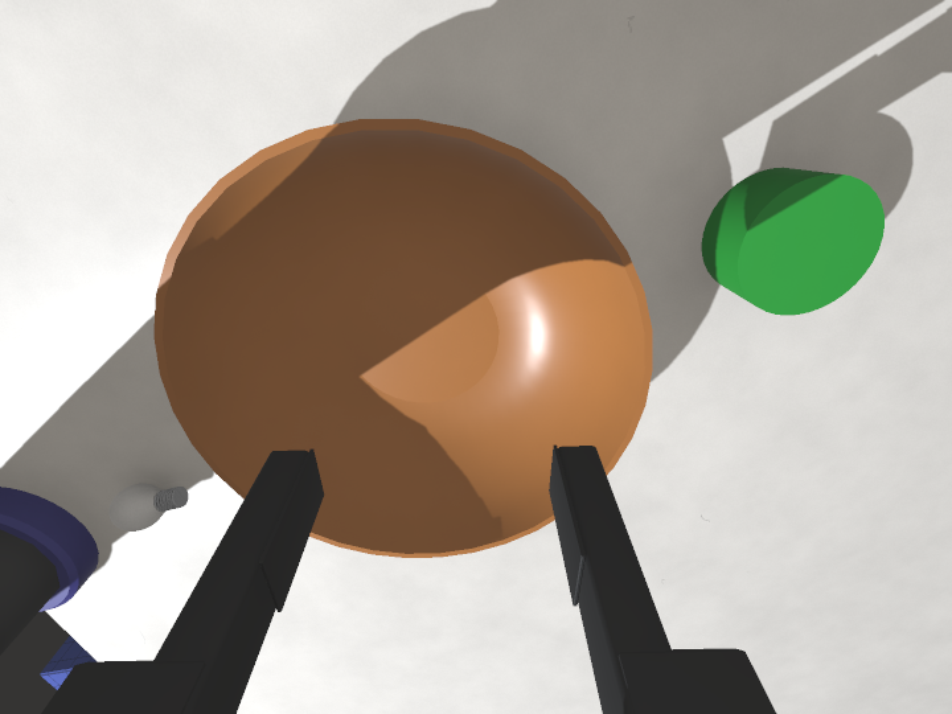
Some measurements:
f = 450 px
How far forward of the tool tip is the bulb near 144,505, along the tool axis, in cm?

8.8 centimeters.

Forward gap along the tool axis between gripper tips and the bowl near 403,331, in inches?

4.3 inches.

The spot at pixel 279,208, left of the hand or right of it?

Left.

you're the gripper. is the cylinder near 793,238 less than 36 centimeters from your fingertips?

Yes.

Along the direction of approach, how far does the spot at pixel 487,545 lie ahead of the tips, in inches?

2.1 inches.

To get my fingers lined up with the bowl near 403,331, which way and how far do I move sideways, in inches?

Left: 0.9 inches.

